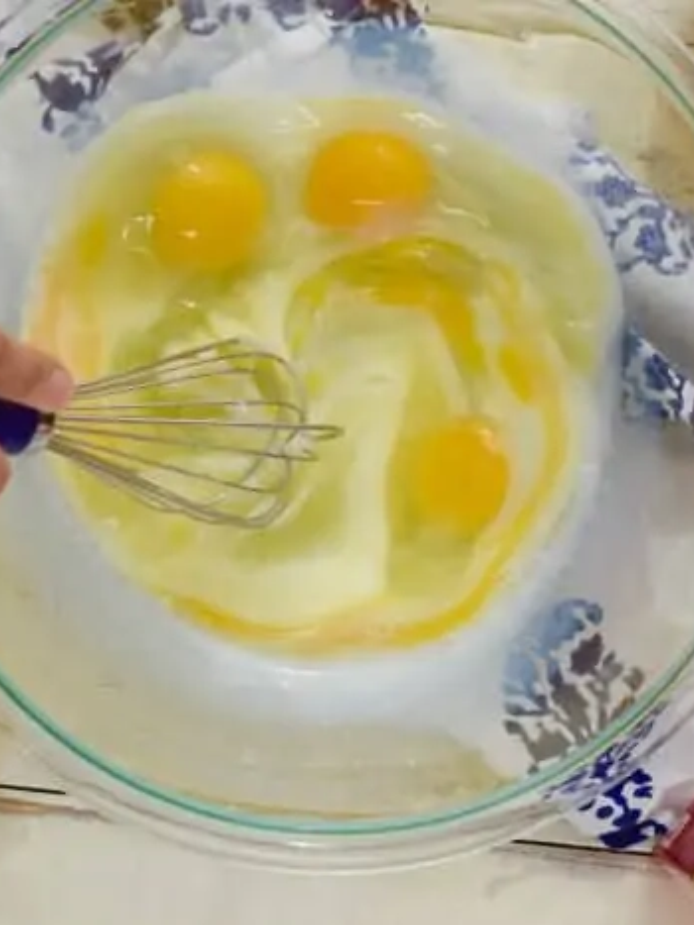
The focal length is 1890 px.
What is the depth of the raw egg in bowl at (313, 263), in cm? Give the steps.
Endpoints: (30, 330), (606, 330)
Physical size ≈ 28.5 cm
Size in pixels = 606 - 30 = 576 px
Distance = focal length * physical size / size in pixels = 1890 * 28.5 / 576 = 93.5 cm
